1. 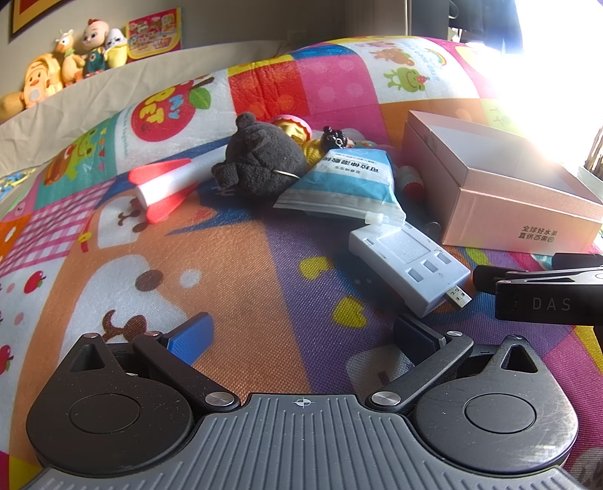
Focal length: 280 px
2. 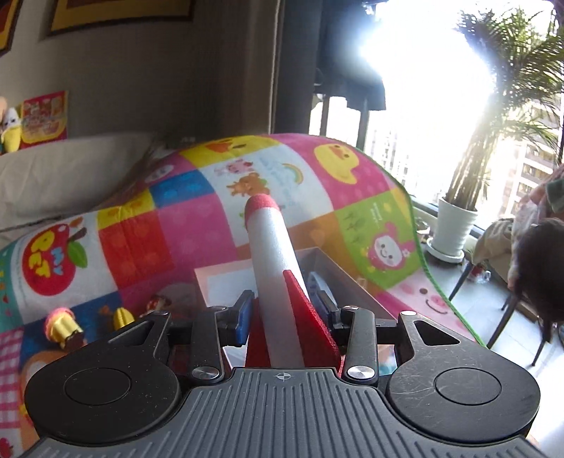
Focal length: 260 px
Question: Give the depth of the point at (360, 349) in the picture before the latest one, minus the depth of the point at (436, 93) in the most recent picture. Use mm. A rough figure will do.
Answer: -1535 millimetres

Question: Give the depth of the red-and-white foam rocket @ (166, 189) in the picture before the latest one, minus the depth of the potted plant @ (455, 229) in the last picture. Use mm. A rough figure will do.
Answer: -1223 millimetres

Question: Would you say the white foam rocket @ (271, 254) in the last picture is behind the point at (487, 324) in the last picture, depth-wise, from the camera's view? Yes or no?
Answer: No

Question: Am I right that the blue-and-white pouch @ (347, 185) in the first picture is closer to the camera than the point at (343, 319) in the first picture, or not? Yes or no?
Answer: No

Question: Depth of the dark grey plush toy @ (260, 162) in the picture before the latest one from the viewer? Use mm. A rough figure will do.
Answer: 213 millimetres

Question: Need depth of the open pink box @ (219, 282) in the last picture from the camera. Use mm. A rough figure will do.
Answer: 353 millimetres

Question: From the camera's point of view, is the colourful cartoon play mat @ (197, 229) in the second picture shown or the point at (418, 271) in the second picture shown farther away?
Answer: The point at (418, 271) in the second picture shown

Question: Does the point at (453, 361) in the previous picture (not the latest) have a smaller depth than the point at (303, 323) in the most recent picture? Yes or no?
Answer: Yes

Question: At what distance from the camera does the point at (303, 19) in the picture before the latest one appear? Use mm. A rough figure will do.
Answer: 857 millimetres

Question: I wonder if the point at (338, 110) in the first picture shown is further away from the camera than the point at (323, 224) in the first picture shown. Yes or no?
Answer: Yes

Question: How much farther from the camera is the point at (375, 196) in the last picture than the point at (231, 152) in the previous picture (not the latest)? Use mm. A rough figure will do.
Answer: 331 millimetres

